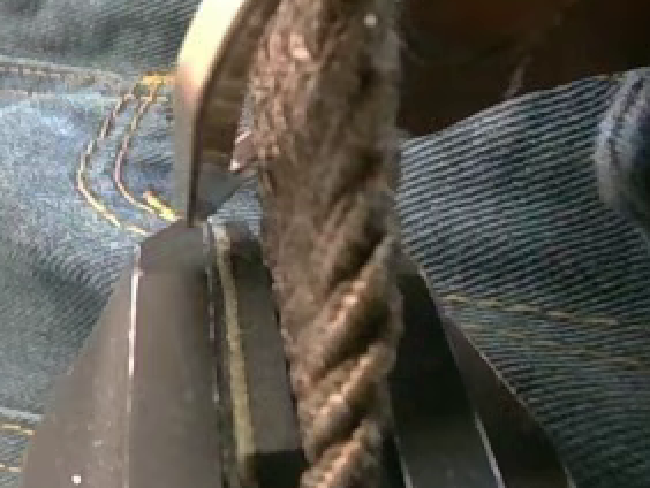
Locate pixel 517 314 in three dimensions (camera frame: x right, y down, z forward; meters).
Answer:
(0.023, 0.009, 0.117)

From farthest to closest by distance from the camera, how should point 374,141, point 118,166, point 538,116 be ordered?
point 118,166, point 538,116, point 374,141

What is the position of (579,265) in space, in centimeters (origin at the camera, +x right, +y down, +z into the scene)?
(3.1, 0.3, 11.6)

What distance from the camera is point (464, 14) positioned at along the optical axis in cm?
6.8

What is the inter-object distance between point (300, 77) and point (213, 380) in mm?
22

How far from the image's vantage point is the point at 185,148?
0.223 ft

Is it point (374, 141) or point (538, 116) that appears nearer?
point (374, 141)

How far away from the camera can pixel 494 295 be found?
0.391 ft

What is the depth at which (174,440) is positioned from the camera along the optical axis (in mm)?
60

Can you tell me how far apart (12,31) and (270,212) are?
0.15 m

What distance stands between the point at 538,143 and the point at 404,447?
0.238 feet

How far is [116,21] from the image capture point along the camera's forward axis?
0.18 meters

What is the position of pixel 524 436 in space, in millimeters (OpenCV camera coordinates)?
(14, 13, 65)

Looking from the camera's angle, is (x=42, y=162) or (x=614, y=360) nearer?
(x=614, y=360)

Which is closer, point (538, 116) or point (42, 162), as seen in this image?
point (538, 116)

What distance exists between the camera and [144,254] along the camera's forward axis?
0.254ft

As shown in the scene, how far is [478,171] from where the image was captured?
12.7 centimetres

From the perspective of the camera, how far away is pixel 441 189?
128 mm

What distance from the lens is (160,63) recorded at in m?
0.17

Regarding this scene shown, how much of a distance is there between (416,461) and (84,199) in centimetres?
10.1

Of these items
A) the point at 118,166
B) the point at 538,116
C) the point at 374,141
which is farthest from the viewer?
the point at 118,166

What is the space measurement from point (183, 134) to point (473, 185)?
0.07m

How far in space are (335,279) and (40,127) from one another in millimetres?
121
